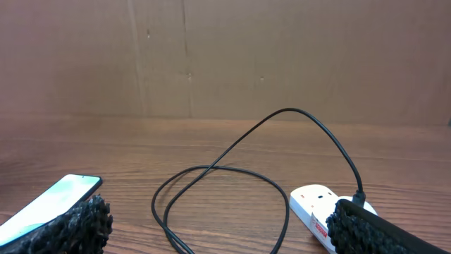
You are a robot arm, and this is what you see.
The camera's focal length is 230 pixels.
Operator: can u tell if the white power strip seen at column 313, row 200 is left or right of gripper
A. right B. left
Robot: A.
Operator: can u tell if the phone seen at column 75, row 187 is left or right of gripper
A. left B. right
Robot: A.
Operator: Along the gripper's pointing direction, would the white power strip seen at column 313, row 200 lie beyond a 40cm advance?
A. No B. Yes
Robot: A.
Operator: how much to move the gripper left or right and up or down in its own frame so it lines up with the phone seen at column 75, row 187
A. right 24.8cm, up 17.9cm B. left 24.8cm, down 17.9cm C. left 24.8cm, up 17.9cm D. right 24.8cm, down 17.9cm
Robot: B.
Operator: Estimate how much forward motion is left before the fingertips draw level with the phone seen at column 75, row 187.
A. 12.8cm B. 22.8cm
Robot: B.
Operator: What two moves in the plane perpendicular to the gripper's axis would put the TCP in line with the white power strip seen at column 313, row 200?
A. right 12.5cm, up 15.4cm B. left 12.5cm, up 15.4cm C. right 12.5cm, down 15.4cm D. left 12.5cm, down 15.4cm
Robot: C.
